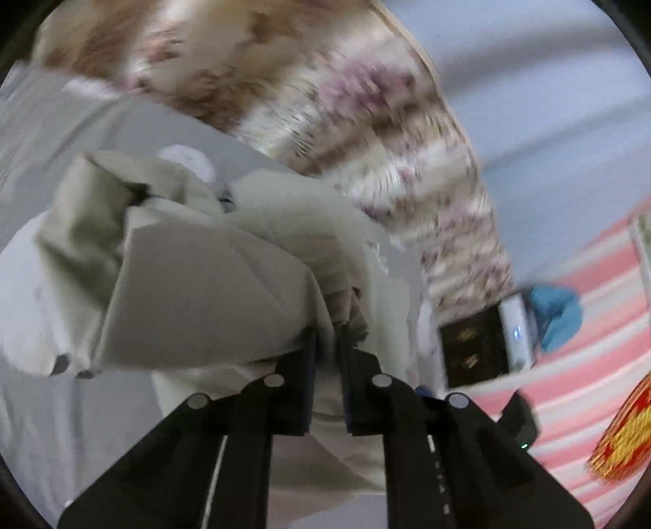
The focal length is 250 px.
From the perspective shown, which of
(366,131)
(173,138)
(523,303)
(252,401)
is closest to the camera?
(252,401)

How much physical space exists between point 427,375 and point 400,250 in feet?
0.879

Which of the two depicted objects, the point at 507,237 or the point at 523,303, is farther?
the point at 523,303

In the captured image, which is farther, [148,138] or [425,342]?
[425,342]

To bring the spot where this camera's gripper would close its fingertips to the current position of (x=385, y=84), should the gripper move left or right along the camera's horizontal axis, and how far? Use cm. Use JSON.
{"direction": "right", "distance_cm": 8.0}

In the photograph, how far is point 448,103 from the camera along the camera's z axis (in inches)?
13.56

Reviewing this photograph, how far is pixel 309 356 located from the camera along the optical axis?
9.3 centimetres

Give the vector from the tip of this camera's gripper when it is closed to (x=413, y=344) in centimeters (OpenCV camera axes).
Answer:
(15.8, 10.3, 28.7)

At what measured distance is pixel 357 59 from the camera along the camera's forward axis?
247 millimetres

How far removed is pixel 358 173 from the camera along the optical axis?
0.504 meters

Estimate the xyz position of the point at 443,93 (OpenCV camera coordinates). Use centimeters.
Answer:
(20.4, -30.2, 32.1)

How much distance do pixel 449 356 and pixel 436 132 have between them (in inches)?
41.15

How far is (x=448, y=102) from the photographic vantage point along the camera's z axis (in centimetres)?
34.2

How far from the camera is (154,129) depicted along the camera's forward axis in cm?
17.3

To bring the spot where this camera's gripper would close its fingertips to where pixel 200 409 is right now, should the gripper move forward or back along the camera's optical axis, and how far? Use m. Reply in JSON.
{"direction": "back", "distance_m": 0.068}

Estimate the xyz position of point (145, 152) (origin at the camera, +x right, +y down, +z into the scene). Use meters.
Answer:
(-0.160, -0.102, 0.162)

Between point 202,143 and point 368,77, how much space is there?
0.739 ft

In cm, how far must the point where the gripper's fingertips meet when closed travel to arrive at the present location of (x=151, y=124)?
24.8

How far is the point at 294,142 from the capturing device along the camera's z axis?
0.357m

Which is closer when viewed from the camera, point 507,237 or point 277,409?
point 277,409

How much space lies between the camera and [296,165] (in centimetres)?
39.6

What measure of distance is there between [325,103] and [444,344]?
3.787ft

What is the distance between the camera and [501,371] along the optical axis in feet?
2.902

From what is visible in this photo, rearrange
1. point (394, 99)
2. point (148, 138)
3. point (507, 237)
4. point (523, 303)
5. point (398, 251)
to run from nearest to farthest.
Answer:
point (148, 138) → point (394, 99) → point (398, 251) → point (507, 237) → point (523, 303)

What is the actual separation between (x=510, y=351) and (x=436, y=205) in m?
0.815

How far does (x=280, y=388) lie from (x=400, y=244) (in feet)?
1.653

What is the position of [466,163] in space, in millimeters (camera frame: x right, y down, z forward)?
(275, -204, 405)
